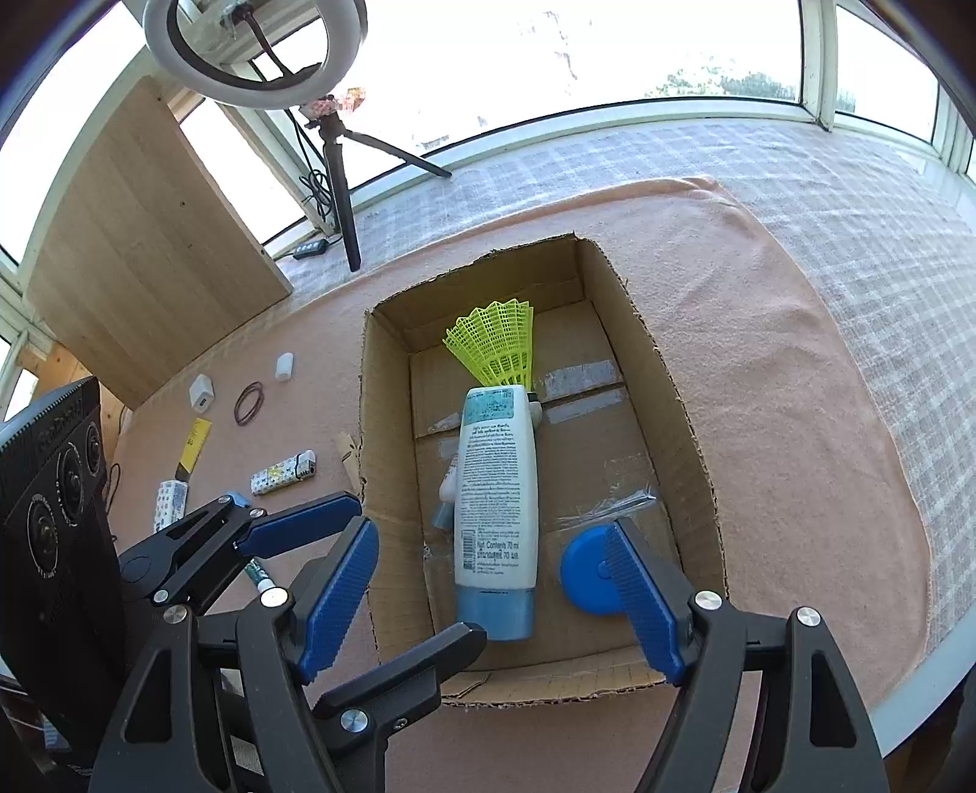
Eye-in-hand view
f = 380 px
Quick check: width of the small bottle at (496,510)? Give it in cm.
4.7

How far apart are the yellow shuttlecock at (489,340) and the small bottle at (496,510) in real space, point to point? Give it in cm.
10.9

